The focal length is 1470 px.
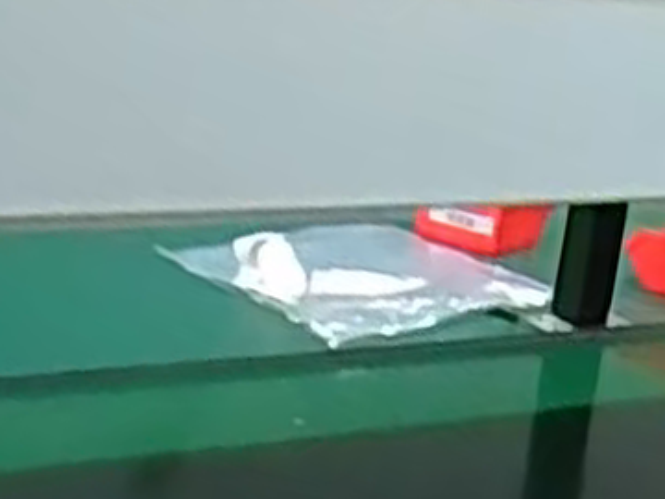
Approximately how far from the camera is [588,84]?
1.766 metres

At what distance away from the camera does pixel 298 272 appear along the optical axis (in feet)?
4.723

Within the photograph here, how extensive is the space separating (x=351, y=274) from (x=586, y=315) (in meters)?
0.240

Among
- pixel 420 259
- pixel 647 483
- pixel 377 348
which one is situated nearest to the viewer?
pixel 377 348

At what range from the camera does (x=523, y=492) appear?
1.496m

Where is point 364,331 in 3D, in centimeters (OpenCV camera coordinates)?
(3.0, 7.5, 133.1)

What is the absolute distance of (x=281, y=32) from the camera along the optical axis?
1.321 meters

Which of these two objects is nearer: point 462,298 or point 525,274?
point 462,298

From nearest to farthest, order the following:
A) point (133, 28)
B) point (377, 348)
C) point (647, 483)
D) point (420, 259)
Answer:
1. point (133, 28)
2. point (377, 348)
3. point (420, 259)
4. point (647, 483)

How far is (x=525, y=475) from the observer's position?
1.490 m

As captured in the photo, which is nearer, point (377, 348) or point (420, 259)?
point (377, 348)

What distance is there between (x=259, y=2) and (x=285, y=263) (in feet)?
0.896

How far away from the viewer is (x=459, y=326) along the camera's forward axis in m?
1.394

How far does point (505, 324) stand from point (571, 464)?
192 millimetres

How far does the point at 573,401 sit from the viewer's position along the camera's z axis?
1483 millimetres

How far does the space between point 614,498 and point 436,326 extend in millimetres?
580

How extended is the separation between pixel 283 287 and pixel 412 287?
0.145m

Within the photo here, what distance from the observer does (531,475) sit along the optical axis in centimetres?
149.2

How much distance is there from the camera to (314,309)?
1367 millimetres

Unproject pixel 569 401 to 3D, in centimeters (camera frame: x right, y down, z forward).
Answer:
(24.1, 15.5, 148.0)

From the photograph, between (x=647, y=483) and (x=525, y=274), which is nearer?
(x=525, y=274)

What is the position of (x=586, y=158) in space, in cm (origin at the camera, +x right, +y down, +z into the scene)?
(30.2, -10.9, 174.1)

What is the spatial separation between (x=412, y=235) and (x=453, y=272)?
140mm
